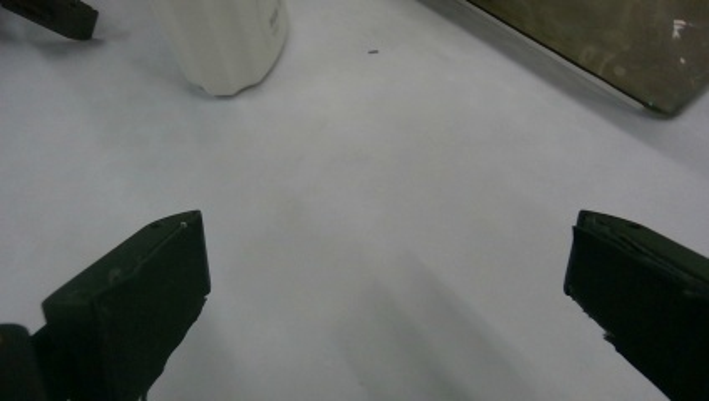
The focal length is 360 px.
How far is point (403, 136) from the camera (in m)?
0.18
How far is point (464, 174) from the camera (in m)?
0.17
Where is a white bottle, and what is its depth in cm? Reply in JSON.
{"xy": [224, 34], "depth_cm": 16.4}
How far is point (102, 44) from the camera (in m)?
0.22
